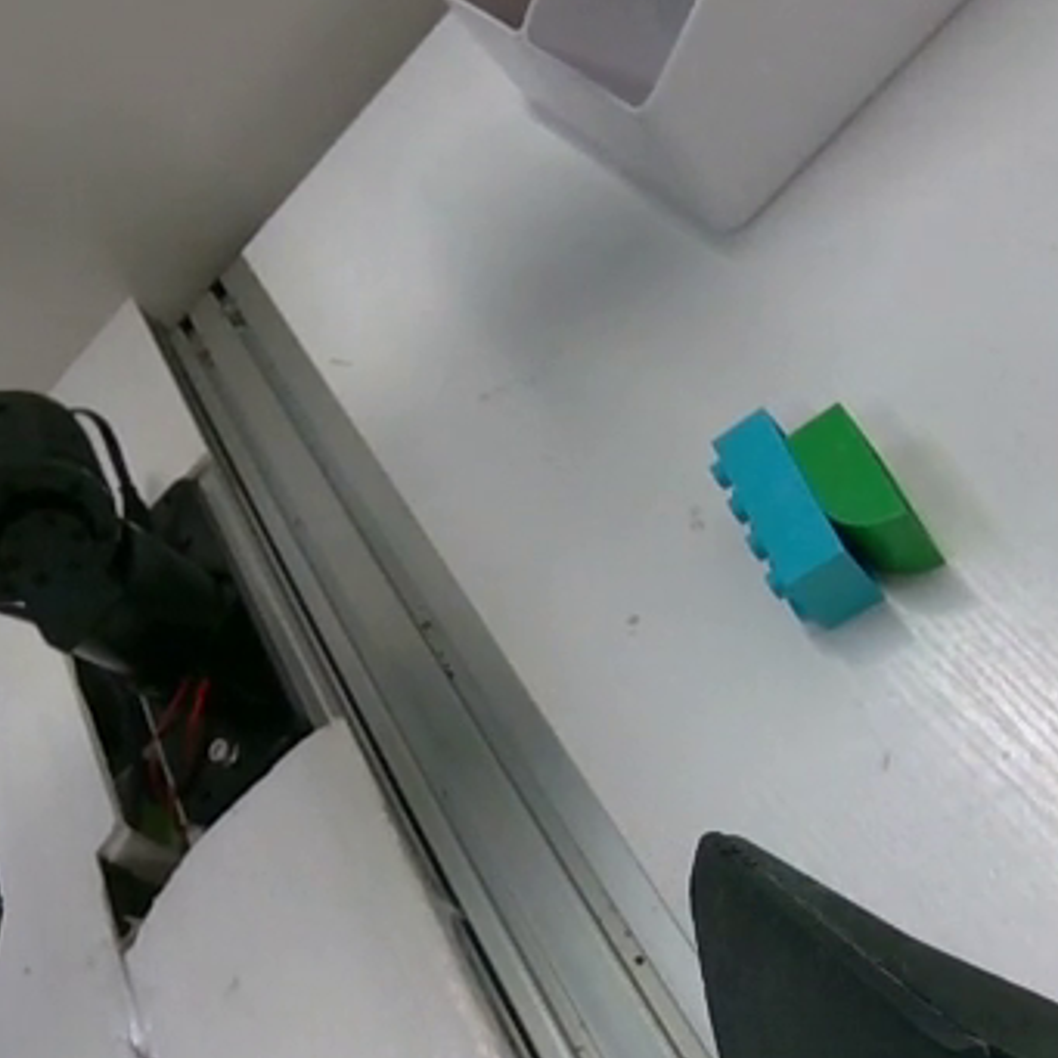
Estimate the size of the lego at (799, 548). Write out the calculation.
Real size ≈ 7.0 cm
Edges: (728, 433), (845, 623)
Size in the image = sqrt((845 - 728)^2 + (623 - 433)^2) = 223 px
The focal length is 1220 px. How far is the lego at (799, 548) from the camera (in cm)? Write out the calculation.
Depth = focal length * real size / size in the image = 1220 * 7.0 / 223 = 38.3 cm
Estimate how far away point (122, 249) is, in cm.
73.4
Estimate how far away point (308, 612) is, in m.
0.55
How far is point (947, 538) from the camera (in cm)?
35.3
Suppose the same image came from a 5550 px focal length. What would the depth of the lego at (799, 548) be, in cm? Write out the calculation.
Depth = focal length * real size / size in the image = 5550 * 7.0 / 223 = 174.2 cm
